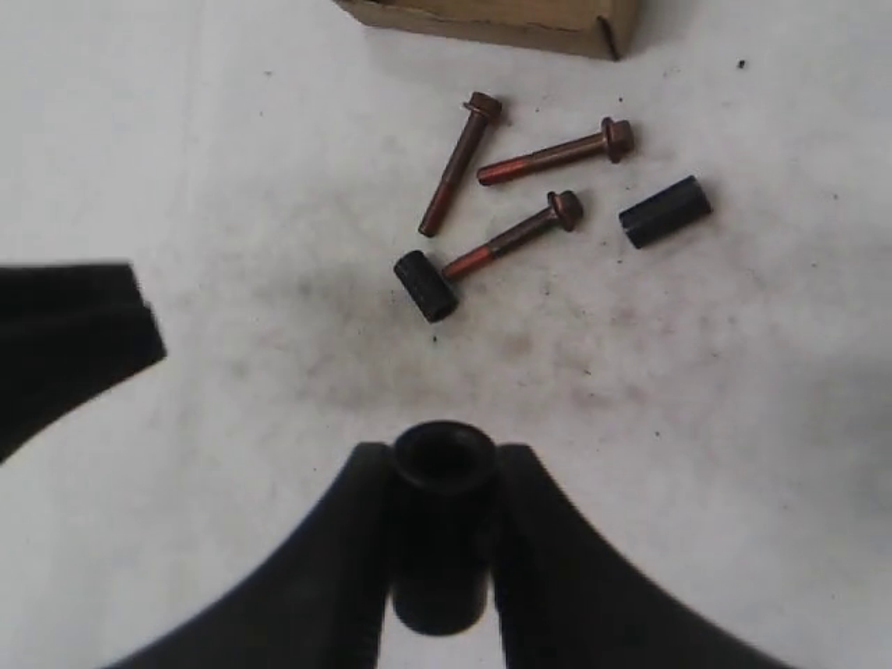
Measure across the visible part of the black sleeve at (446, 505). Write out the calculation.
True size ≈ 3.8 cm
Edges: (446, 421), (446, 634)
Apparent size = 634 - 421 = 213 px
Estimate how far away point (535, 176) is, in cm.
32.5
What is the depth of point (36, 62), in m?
0.501
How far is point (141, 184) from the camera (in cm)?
44.4
